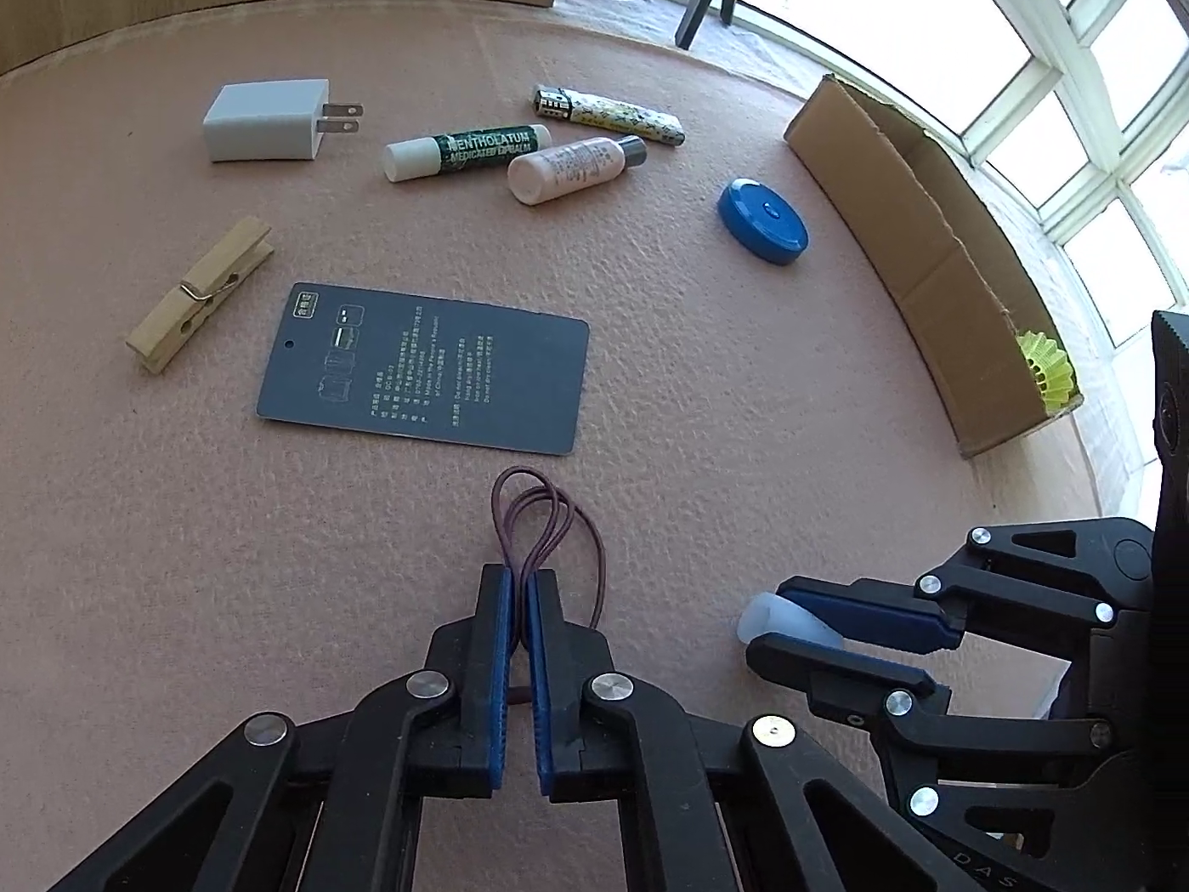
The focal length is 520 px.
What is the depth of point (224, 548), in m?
0.119
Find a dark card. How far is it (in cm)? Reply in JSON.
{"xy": [361, 360], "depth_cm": 14.8}
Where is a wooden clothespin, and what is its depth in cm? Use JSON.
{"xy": [243, 248], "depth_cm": 13.9}
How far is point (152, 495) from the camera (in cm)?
11.8
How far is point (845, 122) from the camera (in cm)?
23.6
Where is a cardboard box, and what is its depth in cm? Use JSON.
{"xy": [951, 271], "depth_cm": 20.0}
